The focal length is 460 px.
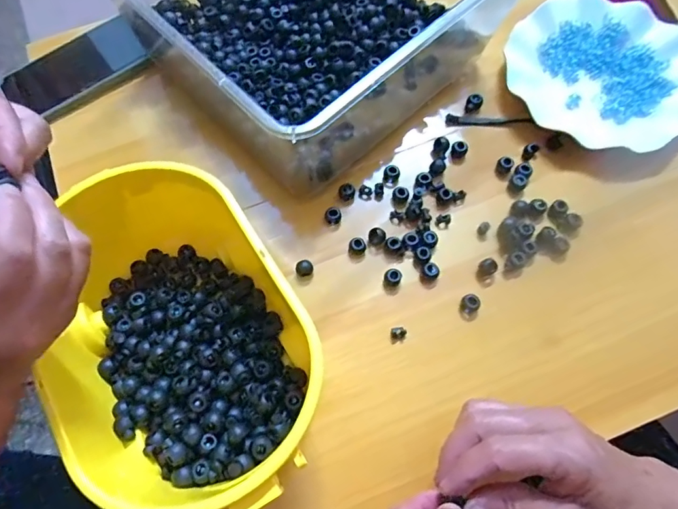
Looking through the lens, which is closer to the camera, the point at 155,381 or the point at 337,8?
the point at 155,381

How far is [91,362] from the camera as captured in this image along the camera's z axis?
0.342m

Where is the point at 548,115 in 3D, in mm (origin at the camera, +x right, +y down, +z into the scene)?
(208, -138, 481)

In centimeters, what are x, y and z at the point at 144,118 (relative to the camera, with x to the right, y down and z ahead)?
(-20.9, -14.6, 48.0)

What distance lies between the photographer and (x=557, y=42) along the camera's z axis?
0.497m

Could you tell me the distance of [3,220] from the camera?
196mm

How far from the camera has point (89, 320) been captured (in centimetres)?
35.4

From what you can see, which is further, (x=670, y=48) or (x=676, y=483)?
(x=670, y=48)

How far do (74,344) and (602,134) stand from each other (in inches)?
19.84

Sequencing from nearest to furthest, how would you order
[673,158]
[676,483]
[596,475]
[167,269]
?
[596,475] < [676,483] < [167,269] < [673,158]

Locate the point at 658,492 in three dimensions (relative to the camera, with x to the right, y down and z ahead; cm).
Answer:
(18.8, 14.1, 28.2)

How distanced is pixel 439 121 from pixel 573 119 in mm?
126

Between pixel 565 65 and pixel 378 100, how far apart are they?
209 mm

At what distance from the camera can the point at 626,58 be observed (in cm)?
49.3

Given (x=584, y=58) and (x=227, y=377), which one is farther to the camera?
(x=584, y=58)

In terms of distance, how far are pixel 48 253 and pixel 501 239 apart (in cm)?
35.5

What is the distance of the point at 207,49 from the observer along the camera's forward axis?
0.446 metres

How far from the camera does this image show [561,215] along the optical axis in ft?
1.409

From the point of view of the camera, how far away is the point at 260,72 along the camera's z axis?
0.452 metres

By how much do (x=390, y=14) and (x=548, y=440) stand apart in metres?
0.412

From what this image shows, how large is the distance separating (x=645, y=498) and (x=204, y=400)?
11.11 inches

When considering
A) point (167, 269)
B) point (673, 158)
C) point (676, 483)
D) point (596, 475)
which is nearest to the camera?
point (596, 475)

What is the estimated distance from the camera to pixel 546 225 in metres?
0.430
